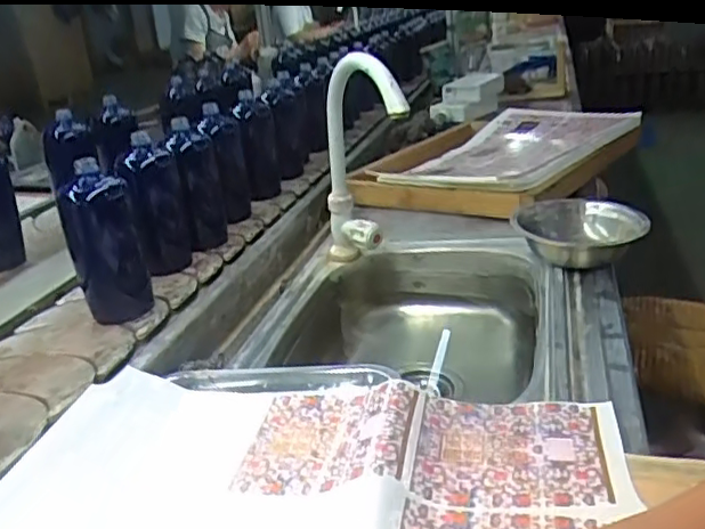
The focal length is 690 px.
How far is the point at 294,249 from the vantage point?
1132 millimetres

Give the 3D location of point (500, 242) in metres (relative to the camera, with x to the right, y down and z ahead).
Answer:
(0.216, -0.033, 1.006)

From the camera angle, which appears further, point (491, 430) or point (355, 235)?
point (355, 235)

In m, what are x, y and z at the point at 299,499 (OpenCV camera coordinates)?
(-0.041, 0.182, 0.530)

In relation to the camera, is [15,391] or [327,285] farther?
[327,285]

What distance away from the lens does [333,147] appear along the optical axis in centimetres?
93.2

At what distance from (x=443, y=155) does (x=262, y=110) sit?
0.394 m

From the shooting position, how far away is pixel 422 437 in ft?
1.850

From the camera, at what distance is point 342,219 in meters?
0.996

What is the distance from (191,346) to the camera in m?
0.779

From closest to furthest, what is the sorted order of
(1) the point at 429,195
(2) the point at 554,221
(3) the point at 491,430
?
1. (3) the point at 491,430
2. (2) the point at 554,221
3. (1) the point at 429,195

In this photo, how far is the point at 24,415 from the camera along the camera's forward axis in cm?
65.8

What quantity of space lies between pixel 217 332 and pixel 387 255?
28.7 cm

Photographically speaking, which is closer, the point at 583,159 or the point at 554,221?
the point at 554,221

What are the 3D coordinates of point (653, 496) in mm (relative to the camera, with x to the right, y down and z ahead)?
(215, 166, 492)

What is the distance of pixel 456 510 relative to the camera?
497mm

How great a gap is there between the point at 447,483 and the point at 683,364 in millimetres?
740

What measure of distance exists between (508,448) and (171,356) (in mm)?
380

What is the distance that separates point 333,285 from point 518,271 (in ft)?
0.864

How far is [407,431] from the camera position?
1.845ft

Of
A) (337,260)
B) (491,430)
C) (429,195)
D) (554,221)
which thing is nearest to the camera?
(491,430)

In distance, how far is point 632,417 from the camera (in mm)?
585

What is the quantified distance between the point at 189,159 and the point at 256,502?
62.0 cm
